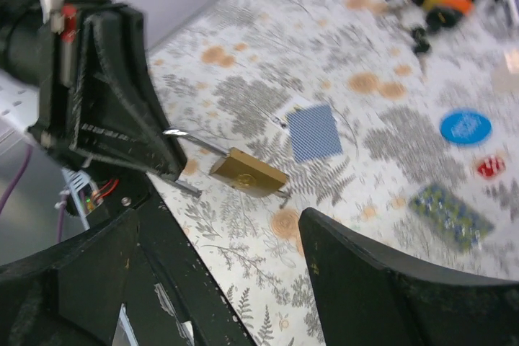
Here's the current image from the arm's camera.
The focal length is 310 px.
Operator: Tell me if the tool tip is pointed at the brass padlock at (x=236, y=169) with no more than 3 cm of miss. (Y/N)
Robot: N.
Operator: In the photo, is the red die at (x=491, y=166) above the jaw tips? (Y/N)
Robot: Y.
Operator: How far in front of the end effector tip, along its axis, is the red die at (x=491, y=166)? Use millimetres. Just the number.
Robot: 148
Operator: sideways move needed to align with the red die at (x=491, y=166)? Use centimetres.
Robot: 30.4 right
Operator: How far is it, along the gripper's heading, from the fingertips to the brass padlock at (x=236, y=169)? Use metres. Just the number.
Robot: 0.078
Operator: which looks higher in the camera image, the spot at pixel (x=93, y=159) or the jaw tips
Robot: The spot at pixel (x=93, y=159).
